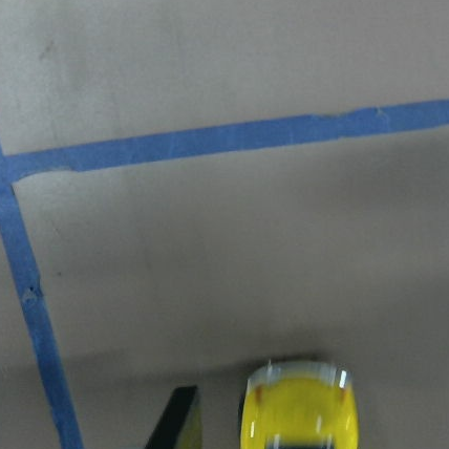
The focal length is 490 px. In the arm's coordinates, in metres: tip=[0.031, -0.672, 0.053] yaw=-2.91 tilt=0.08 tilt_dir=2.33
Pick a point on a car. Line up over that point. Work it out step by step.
Car: at (300, 426)
Going straight down, the gripper lands at: (314, 340)
Gap right in the image ≈ -0.008 m
Gap up in the image ≈ -0.018 m
Image right, in the arm's axes = (cos(yaw), sin(yaw)) = (cos(-2.91), sin(-2.91)) = (-0.973, -0.230)
Image up, in the arm's axes = (-sin(yaw), cos(yaw)) = (0.230, -0.973)
Move = gap right × image right + gap up × image up = -0.008 × (-0.973, -0.230) + (-0.018) × (0.230, -0.973) = (0.004, 0.019) m
New position = tip + move = (0.031, -0.672) + (0.004, 0.019) = (0.035, -0.653) m
Distance to move = √(0.004² + 0.019²) = 0.019 m
Lined up already (within 0.02 m)? 0.019 < 0.02, so yes
